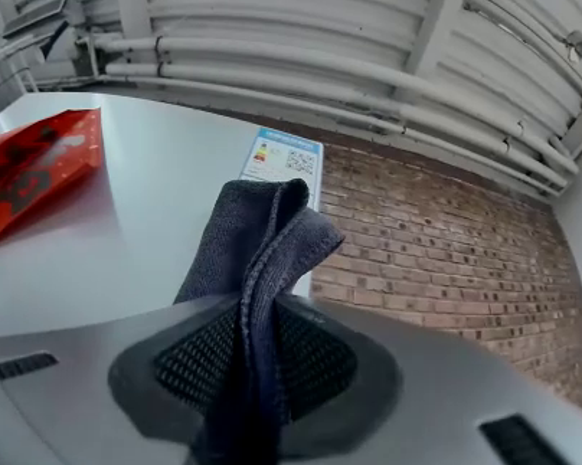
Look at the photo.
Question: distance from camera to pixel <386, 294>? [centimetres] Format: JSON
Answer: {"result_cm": 81}

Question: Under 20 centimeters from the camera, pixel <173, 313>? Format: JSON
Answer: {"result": true}

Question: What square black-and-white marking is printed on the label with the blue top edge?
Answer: A QR code

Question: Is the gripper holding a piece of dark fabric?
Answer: Yes, a piece of dark fabric is held between the gripper's fingers.

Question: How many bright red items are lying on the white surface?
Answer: There is one bright red item on the white surface.

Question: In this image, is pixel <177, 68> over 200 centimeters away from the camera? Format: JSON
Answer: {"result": false}

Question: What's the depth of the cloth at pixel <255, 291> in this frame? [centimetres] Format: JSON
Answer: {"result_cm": 11}

